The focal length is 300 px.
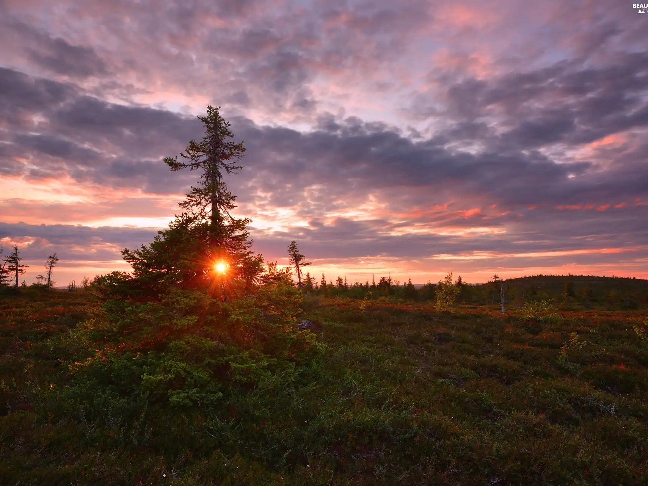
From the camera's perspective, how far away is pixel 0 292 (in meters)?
39.5

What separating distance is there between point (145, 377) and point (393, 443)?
7.89m

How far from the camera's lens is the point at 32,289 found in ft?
149

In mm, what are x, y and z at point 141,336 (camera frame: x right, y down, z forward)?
(-6432, 3316, 10163)

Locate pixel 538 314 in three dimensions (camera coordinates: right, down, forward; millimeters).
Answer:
(20471, 6926, 29991)

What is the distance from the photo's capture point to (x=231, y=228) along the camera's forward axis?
13053mm

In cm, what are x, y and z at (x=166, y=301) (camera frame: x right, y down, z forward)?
(-608, 228, 1116)

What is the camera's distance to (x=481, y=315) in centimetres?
3119

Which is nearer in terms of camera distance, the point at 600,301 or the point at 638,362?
the point at 638,362

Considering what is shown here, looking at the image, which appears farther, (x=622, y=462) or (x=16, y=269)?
(x=16, y=269)

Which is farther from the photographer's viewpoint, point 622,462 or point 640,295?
point 640,295

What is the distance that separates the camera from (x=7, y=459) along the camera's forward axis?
6.90m

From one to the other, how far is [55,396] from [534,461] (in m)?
15.0

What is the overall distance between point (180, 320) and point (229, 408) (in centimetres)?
343

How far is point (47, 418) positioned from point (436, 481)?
1149cm

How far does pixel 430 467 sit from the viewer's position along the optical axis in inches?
324

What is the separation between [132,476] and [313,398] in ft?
19.1

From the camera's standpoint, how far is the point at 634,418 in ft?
39.7

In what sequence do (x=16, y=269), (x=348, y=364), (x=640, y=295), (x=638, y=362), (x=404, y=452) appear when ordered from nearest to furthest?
(x=404, y=452), (x=348, y=364), (x=638, y=362), (x=16, y=269), (x=640, y=295)

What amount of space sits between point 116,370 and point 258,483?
655cm

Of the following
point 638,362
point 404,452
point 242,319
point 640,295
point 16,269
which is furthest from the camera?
point 640,295

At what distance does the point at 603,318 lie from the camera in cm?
3114

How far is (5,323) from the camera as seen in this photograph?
19.7 meters
